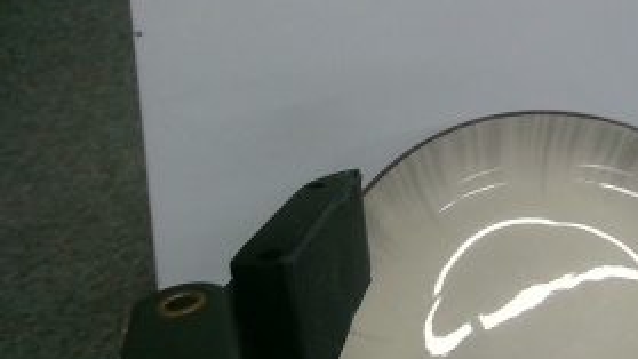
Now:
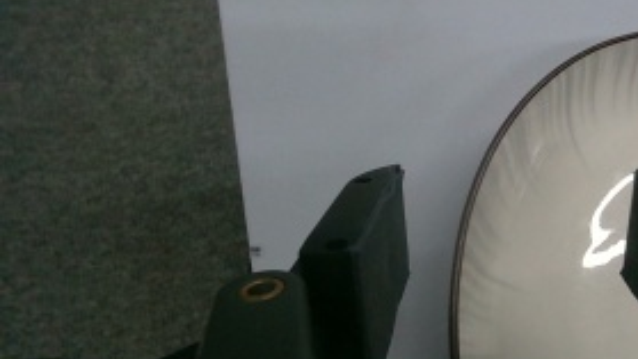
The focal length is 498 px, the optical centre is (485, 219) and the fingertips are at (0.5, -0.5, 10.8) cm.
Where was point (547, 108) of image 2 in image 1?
[396, 185]
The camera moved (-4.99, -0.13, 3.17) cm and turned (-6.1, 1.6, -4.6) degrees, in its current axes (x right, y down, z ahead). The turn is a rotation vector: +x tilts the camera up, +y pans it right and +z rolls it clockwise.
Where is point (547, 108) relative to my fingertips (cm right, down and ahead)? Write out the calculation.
Same point in image 1: (396, 185)
Lens distortion: small
Without the rotation = (396, 185) rotated by (6.1, -1.6, 4.6) degrees = (385, 123)
Disparity in x = 385 − 547 = -162 px
Pixels from centre = 385 − 485 = -100 px
Depth = (focal length × move right − pixels from centre × move ahead) ÷ disparity = (498 × (-4.99) − (-100) × 3.17) ÷ (-162) = (-2485.02 − (-317)) ÷ (-162) = -2168.02 ÷ (-162) = 13.4 cm
Right of the camera = (x − centre x) × depth ÷ focal length = (547 − 485) × 13.4 ÷ 498 = 1.7 cm
Down from the camera = (y − centre y) × depth ÷ focal length = (108 − 219) × 13.4 ÷ 498 = -3.0 cm
From the fingertips = (right, down, depth) − fingertips = (1.7, -3.0, 13.4) − (0.5, -0.5, 10.8) = (1.2, -2.5, 2.6) cm
Would closing now pinch that exact spot? no
